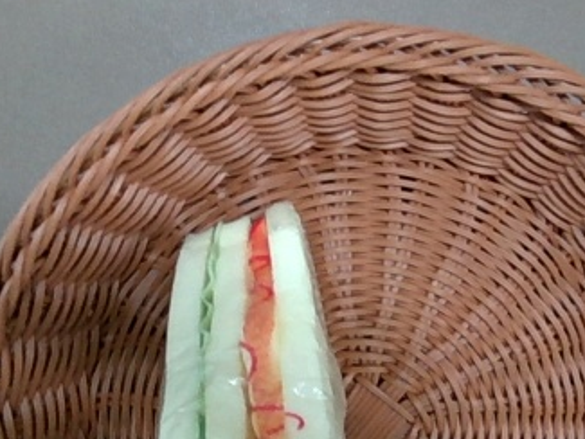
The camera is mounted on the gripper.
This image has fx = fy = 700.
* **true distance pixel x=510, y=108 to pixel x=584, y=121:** 24 millimeters.
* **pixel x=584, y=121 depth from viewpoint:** 231 millimeters.
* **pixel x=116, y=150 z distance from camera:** 233 millimeters.
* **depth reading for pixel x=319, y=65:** 232 millimeters.
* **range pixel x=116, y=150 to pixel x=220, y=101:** 38 millimeters.
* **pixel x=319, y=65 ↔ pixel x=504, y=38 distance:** 102 millimeters.
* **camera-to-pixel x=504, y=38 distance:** 291 millimeters.
